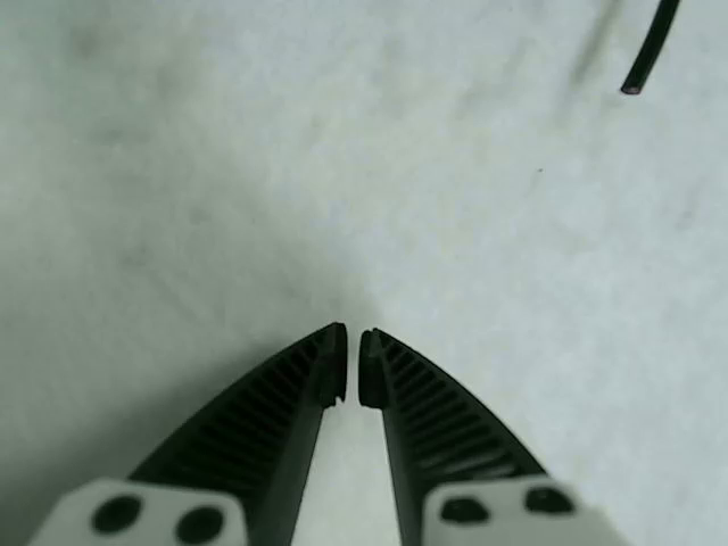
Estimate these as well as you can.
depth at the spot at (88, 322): 13 centimeters
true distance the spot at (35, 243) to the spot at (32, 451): 5 centimeters
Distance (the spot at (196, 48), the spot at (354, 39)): 4 centimeters
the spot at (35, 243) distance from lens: 14 centimeters
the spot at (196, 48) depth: 14 centimeters
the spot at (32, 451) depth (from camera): 13 centimeters
